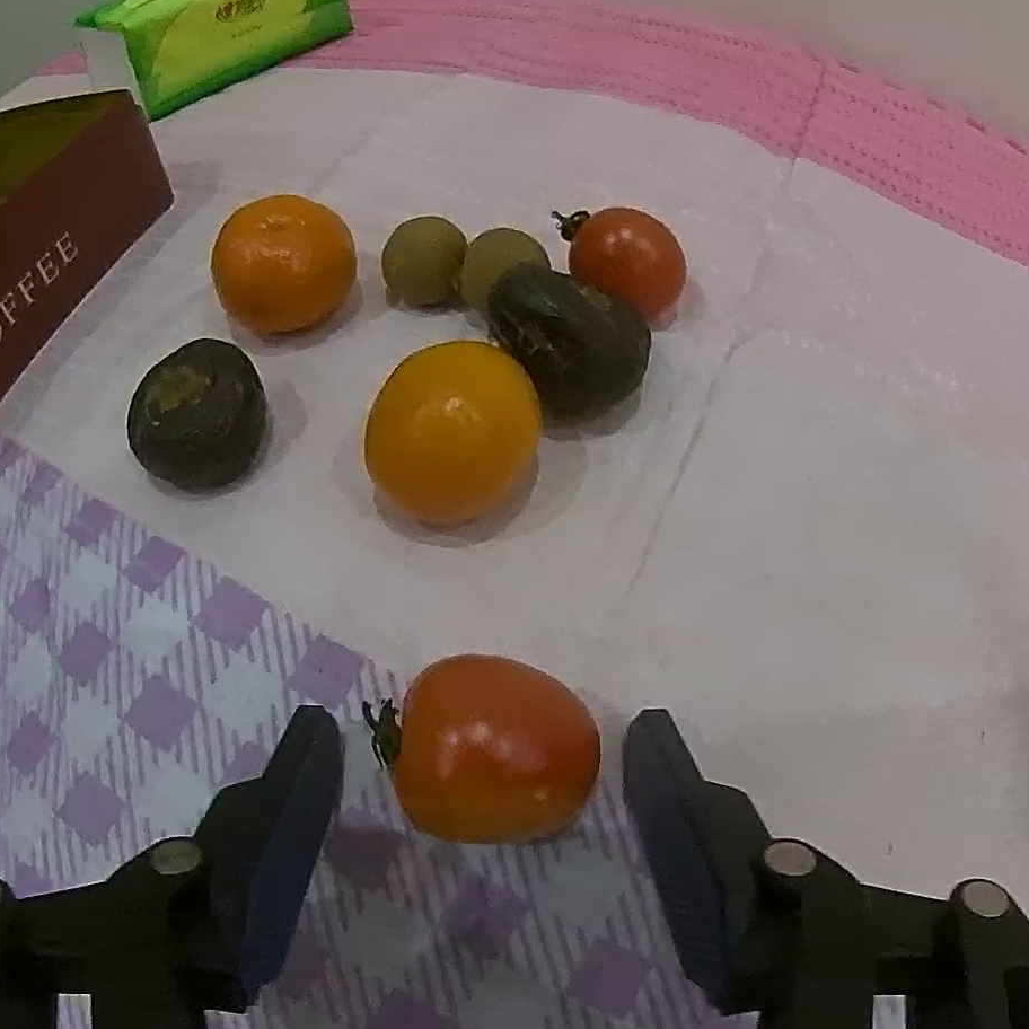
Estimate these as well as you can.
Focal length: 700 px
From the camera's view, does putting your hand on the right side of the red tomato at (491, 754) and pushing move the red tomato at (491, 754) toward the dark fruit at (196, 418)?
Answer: yes
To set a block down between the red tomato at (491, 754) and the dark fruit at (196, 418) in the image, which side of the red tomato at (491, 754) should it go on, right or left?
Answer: left
